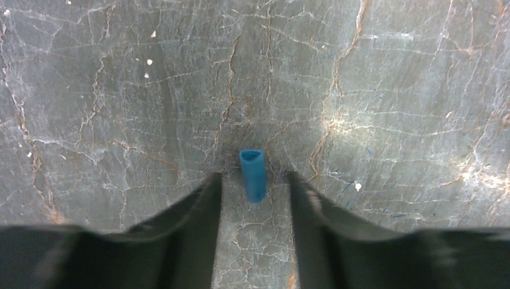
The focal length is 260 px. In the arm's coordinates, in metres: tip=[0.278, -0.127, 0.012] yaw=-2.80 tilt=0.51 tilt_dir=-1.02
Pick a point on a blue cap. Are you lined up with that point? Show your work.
Blue cap: pixel (253, 171)
Going straight down, the gripper lands at: (255, 177)
Gap right in the picture ≈ -0.001 m
Gap up in the picture ≈ 0.005 m
Picture right, in the arm's axes = (cos(yaw), sin(yaw)) = (cos(-2.80), sin(-2.80)) = (-0.942, -0.335)
Picture up, in the arm's axes = (-sin(yaw), cos(yaw)) = (0.335, -0.942)
Move = gap right * picture right + gap up * picture up = -0.001 * (-0.942, -0.335) + 0.005 * (0.335, -0.942) = (0.003, -0.004) m
Goal = tip + move = (0.278, -0.127) + (0.003, -0.004) = (0.281, -0.131) m
Distance to move = sqrt(0.003^2 + (-0.004)^2) = 0.005 m
Lined up (within 0.02 m)? 0.005 < 0.02, so yes
